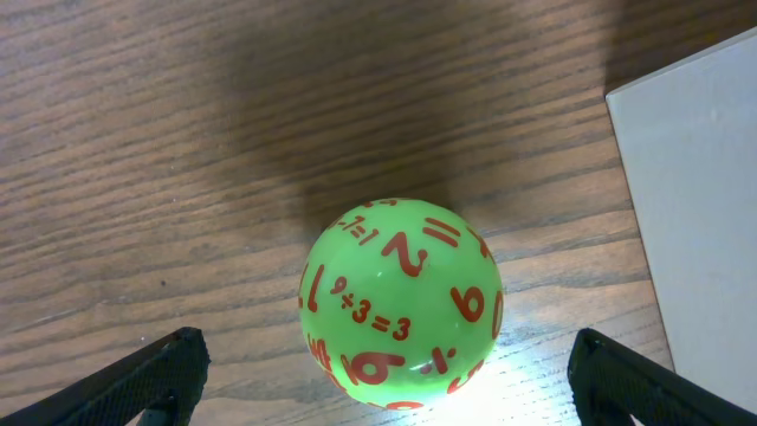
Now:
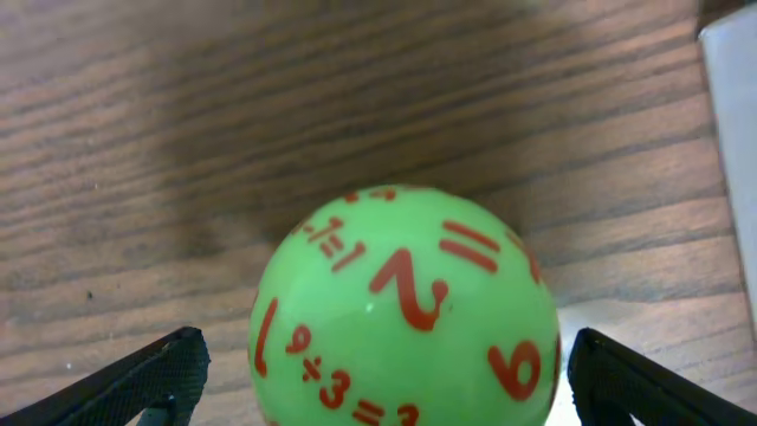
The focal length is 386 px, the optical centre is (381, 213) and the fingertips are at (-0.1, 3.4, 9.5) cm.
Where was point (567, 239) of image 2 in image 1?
[521, 240]
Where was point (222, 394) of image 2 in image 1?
[262, 361]
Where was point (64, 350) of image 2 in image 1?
[140, 326]
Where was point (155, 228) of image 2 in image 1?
[216, 232]
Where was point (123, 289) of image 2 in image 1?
[189, 278]
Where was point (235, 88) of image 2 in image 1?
[280, 130]
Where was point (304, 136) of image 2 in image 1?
[329, 165]
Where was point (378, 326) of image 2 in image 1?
[386, 274]
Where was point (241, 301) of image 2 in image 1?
[279, 287]
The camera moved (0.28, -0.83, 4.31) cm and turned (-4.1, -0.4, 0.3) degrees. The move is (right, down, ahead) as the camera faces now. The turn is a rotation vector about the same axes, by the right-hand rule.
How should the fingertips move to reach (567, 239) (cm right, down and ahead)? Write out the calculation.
In image 1: (521, 240)
Lens distortion: small
Without the rotation = (521, 240) rotated by (4.1, 0.4, -0.3) degrees = (524, 212)
Disparity in x = 524 - 567 = -43 px
Pixels from centre = 524 - 381 = 143 px
Depth = (focal length · move right - pixels from centre · move ahead) / disparity = (386 · 0.28 - 143 · 4.31) / (-43) = (108.08 - 616.33) / (-43) = -508.25 / (-43) = 11.8 cm
Right of the camera = (x - centre x) · depth / focal length = (567 - 381) · 11.8 / 386 = 5.7 cm
Down from the camera = (y - centre y) · depth / focal length = (239 - 213) · 11.8 / 386 = 0.8 cm
Offset = (right, down, depth) - fingertips = (5.7, 0.8, 11.8) - (-0.1, 3.4, 9.5) = (5.8, -2.6, 2.3) cm
Between the fingers? no
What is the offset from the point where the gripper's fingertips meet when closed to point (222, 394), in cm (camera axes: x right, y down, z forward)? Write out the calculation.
In image 1: (262, 361)
Lens distortion: small
Without the rotation = (262, 361) rotated by (4.1, 0.4, -0.3) degrees = (268, 330)
Disparity in y = 330 - 394 = -64 px
Pixels from centre = 330 - 213 = 117 px
Depth = (focal length · move down - pixels from centre · move ahead) / disparity = (386 · (-0.83) - 117 · 4.31) / (-64) = (-320.38 - 504.27) / (-64) = -824.65 / (-64) = 12.9 cm
Right of the camera = (x - centre x) · depth / focal length = (222 - 381) · 12.9 / 386 = -5.3 cm
Down from the camera = (y - centre y) · depth / focal length = (394 - 213) · 12.9 / 386 = 6.0 cm
Offset = (right, down, depth) - fingertips = (-5.3, 6.0, 12.9) - (-0.1, 3.4, 9.5) = (-5.2, 2.6, 3.4) cm
Between the fingers? no
